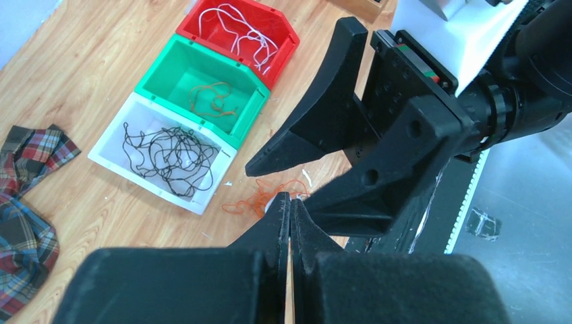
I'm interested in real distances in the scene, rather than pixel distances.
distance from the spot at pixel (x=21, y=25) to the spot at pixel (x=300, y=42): 0.516 m.
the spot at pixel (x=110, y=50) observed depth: 0.553 m.
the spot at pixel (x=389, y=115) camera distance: 0.163 m.
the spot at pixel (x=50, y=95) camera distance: 0.526 m.
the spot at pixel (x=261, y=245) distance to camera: 0.082 m.
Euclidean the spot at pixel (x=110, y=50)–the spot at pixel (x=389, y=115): 0.591 m.
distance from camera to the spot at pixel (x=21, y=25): 0.530 m.
